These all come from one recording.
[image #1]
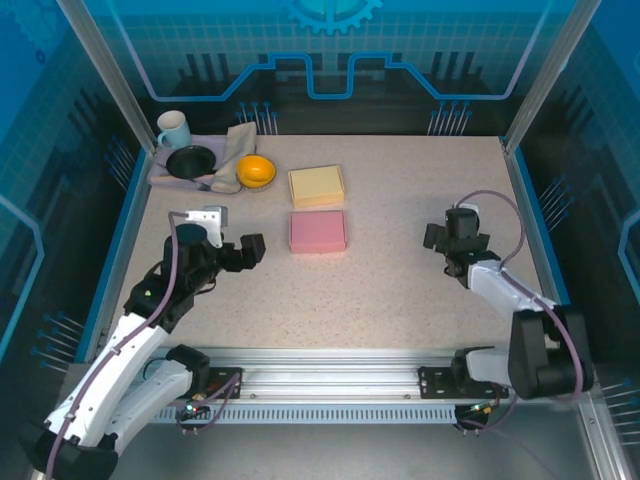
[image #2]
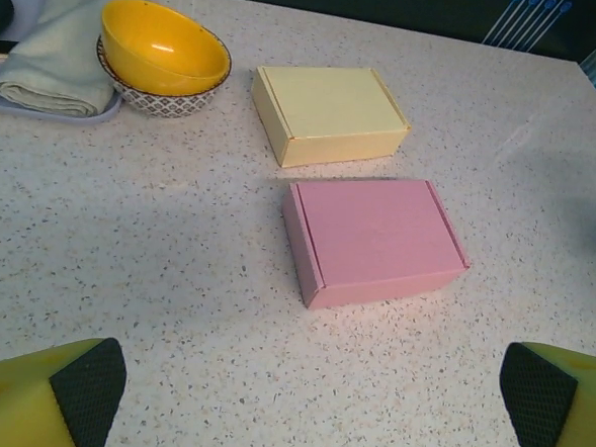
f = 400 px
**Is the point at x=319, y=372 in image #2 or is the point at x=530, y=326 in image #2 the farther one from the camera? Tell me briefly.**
That would be the point at x=530, y=326 in image #2.

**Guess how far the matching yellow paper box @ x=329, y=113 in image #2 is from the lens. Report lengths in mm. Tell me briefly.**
I'd estimate 410 millimetres.

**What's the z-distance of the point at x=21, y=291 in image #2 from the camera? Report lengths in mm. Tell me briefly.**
Close to 286 millimetres.

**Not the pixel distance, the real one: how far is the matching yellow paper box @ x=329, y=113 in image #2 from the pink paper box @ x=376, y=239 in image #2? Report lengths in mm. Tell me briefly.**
Straight line: 148 millimetres.

